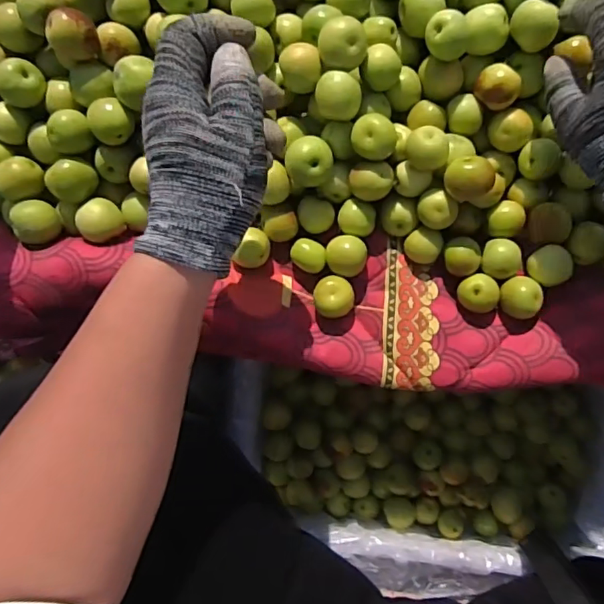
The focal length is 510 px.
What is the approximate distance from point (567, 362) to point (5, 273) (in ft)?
1.43

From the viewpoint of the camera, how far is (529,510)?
1.945 ft

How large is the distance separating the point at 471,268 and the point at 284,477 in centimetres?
34.0

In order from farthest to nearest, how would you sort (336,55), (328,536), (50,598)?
(328,536), (336,55), (50,598)

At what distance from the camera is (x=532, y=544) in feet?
1.71

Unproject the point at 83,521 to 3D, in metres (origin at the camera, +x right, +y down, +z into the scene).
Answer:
(-0.105, 0.106, 0.254)

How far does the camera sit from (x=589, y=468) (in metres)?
0.56

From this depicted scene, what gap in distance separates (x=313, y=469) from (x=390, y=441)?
0.314ft

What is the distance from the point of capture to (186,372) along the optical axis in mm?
297

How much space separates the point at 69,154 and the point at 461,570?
54.4 cm

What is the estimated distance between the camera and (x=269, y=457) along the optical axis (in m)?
0.59

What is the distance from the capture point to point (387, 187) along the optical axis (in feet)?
1.25

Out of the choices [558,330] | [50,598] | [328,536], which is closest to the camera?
[50,598]

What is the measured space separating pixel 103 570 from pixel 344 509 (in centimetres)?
38.6

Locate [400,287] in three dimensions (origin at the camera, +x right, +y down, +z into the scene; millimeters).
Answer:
(81, -12, 407)

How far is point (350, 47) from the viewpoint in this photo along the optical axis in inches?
13.68

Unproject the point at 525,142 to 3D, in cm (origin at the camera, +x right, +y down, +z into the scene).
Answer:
(17.5, -12.5, 38.5)

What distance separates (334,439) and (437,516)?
0.500 feet

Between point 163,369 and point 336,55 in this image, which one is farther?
point 336,55

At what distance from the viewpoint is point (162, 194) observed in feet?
0.86

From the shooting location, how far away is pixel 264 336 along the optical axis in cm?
40.1

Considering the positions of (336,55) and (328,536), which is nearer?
(336,55)

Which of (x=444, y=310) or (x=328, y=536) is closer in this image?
(x=444, y=310)
